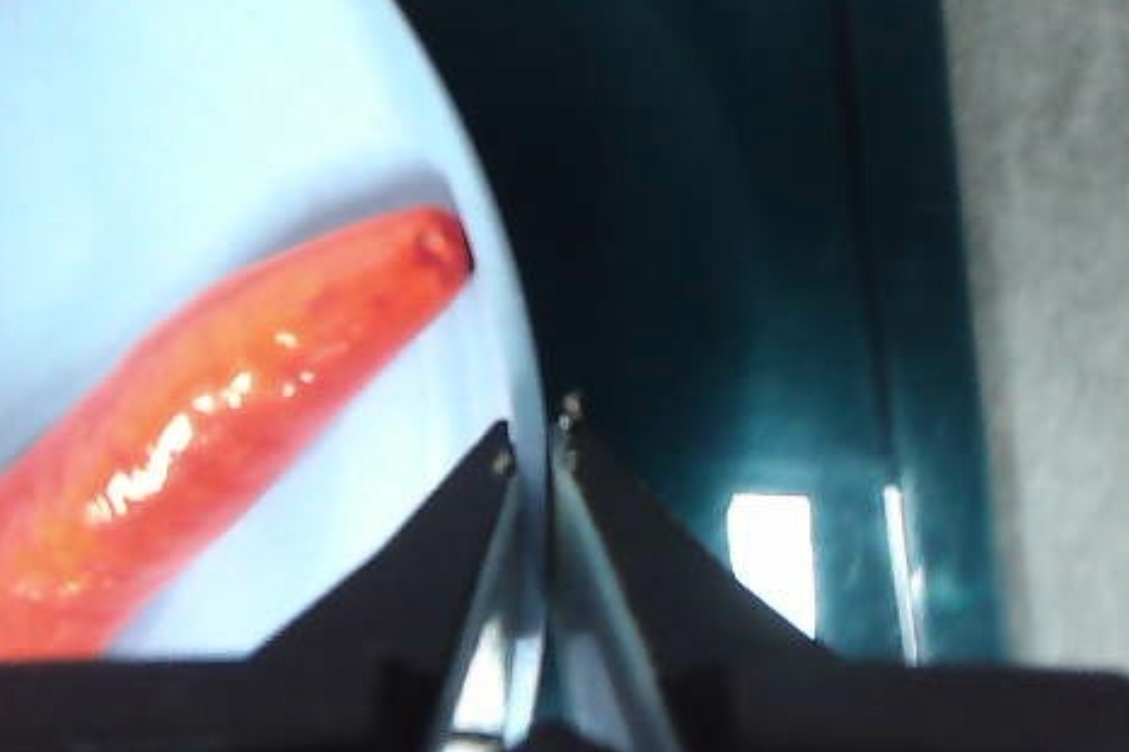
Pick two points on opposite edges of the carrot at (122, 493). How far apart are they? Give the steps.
Real span ≈ 2.9 cm
Endpoints: (62, 419), (179, 564)
Span in pixels = √((179 - 62)² + (564 - 419)²) = 186 px
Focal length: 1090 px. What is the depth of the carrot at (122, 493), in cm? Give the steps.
Depth = focal length · real span / span in pixels = 1090 · 2.9 / 186 = 17.0 cm
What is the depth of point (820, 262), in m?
0.160
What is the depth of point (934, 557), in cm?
15.5
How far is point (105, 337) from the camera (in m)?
0.187
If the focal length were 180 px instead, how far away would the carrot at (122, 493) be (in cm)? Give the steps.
Depth = focal length · real span / span in pixels = 180 · 2.9 / 186 = 2.8 cm
